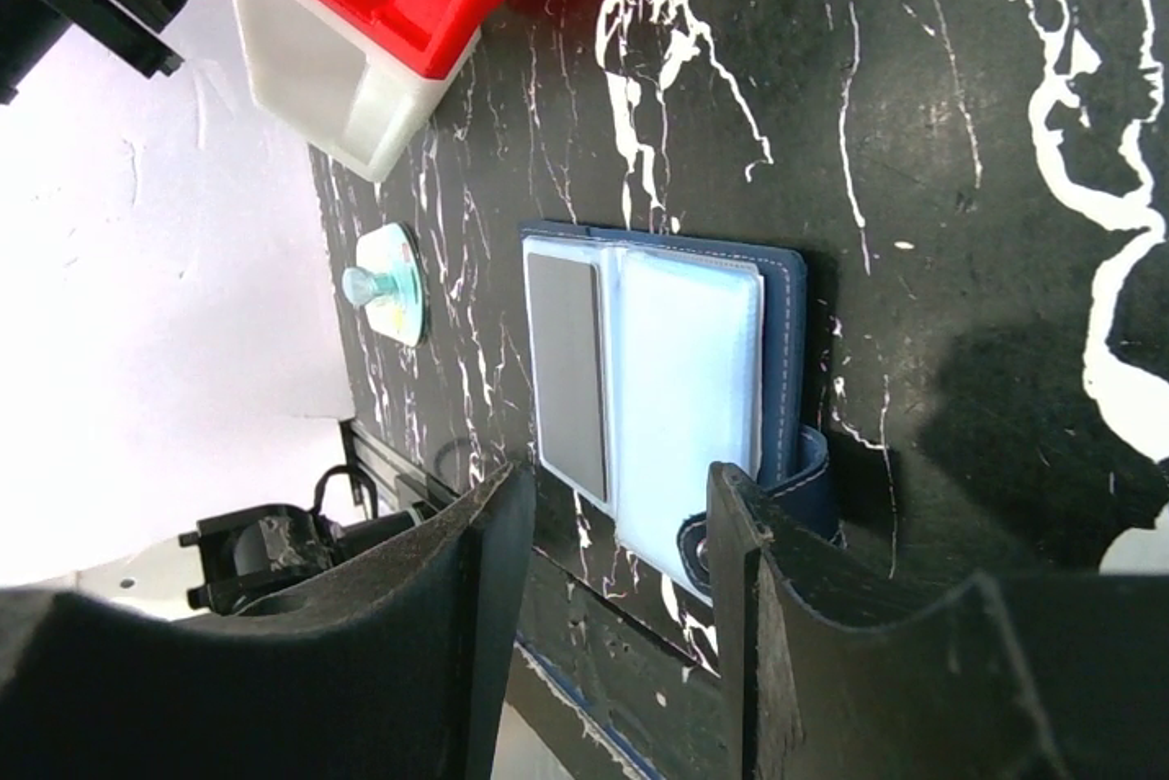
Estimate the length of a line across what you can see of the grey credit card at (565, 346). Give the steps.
True span ≈ 8.5 cm
Edge pixels: (562, 259), (572, 479)
Span in the image = √((572 − 562)² + (479 − 259)²) = 220 px
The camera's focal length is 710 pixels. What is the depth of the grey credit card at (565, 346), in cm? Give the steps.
Depth = focal length × true span / span in the image = 710 × 8.5 / 220 = 27.4 cm
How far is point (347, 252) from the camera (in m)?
0.613
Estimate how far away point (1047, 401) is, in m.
0.124
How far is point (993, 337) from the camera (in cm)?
13.1
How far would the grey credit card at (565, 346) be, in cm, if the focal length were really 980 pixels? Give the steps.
Depth = focal length × true span / span in the image = 980 × 8.5 / 220 = 37.9 cm
